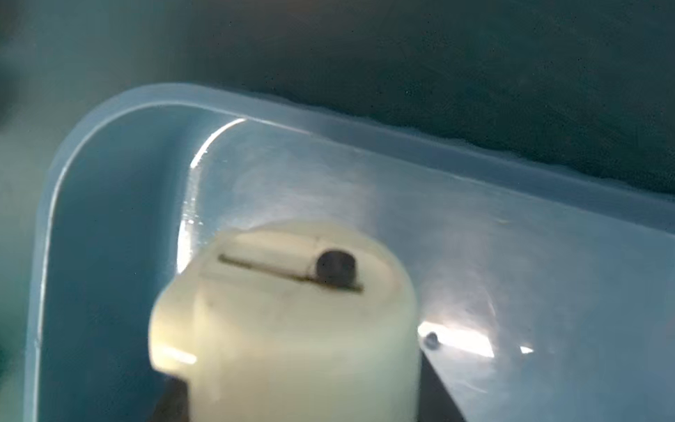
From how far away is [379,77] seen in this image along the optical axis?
166 mm

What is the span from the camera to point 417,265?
18.5 centimetres

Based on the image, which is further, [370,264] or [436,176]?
[436,176]

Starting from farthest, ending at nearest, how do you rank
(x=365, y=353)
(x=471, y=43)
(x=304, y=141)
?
(x=304, y=141), (x=471, y=43), (x=365, y=353)

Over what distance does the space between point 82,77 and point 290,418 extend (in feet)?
0.575

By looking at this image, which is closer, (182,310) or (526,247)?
(182,310)

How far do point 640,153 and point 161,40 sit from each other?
0.571ft

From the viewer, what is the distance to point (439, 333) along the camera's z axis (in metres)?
0.192

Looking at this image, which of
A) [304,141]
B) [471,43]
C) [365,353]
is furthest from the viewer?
[304,141]

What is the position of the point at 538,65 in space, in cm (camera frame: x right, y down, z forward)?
(6.5, -4.5, 15.7)

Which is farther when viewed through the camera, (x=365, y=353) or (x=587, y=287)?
(x=587, y=287)

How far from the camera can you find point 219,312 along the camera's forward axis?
2.90 inches

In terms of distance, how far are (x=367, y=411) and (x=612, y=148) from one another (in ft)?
0.425

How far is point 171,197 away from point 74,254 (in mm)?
52

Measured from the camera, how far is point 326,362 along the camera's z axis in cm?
7.0

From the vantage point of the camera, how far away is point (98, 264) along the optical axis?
0.520 ft

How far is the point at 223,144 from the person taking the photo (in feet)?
0.605

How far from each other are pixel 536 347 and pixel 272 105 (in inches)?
5.21

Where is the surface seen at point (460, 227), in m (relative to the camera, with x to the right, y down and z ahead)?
(0.043, 0.004, 0.178)

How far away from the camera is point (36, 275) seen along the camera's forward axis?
135 millimetres

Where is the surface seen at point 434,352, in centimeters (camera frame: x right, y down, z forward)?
(3.5, 4.8, 19.4)

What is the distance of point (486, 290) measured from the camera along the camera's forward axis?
0.183 m

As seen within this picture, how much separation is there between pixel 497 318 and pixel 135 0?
0.180 meters
